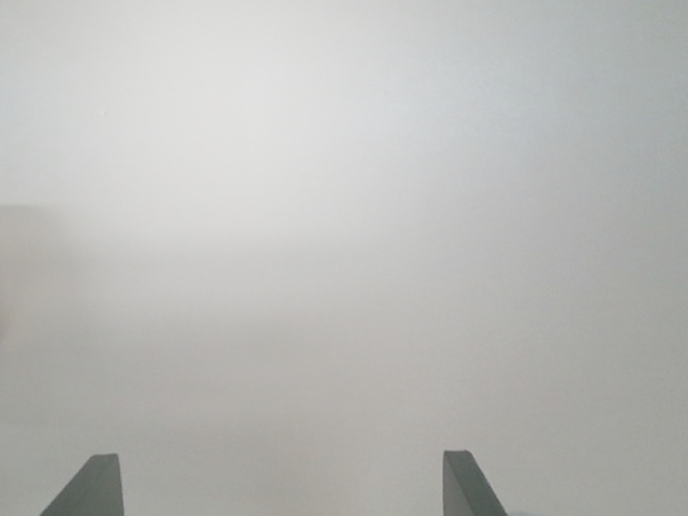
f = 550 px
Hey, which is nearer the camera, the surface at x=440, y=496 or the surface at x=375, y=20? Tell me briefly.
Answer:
The surface at x=375, y=20, it seems.
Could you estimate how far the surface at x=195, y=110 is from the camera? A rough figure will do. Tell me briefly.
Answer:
It's about 58 centimeters away.
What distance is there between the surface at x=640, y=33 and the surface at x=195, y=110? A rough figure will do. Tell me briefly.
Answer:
46 centimeters or so.
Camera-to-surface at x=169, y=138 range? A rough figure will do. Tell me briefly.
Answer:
Around 59 centimeters.
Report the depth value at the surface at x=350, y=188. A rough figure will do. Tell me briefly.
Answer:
It's about 59 centimeters away.
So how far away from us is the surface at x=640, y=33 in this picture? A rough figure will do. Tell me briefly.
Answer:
Close to 56 centimeters.
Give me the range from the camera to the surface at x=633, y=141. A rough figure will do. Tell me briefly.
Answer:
The camera is 58 centimeters from the surface at x=633, y=141.
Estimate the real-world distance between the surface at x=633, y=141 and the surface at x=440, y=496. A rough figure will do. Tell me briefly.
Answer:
46 centimeters
